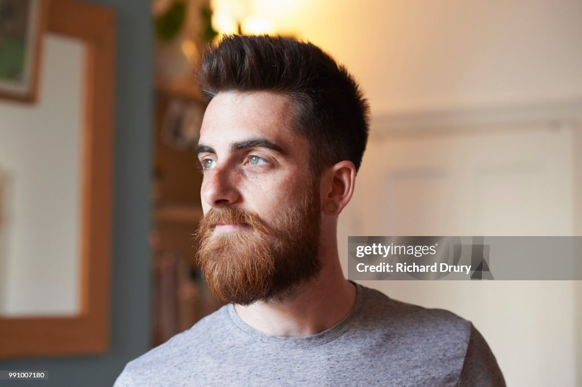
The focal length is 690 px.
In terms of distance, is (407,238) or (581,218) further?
(581,218)

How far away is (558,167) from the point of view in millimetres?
2980

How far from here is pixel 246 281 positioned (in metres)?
1.08

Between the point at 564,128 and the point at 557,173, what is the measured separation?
0.20 m

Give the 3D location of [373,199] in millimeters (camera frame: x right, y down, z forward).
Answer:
(404, 29, 3381)

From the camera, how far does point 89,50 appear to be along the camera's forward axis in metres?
2.21

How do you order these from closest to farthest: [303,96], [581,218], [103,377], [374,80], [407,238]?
[303,96]
[407,238]
[103,377]
[581,218]
[374,80]

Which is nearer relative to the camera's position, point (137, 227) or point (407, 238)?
point (407, 238)

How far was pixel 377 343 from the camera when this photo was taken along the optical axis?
3.92 feet

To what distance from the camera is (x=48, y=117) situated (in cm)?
207

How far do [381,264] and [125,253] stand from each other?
3.69ft

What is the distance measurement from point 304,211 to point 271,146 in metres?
0.12

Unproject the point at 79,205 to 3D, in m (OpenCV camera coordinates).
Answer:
(-0.65, 0.04, 2.13)

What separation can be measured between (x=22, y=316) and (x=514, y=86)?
2.23 metres

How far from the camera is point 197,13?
11.1 feet

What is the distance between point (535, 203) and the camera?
299cm

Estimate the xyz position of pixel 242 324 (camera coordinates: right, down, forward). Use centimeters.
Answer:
(-8, 23, 120)

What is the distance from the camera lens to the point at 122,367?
2215 mm

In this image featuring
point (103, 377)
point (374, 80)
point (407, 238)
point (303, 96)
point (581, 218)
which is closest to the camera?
point (303, 96)

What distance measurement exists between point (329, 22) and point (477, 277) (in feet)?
7.74

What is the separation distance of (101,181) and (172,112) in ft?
3.43

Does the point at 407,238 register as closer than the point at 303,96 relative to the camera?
No

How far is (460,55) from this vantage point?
317 cm
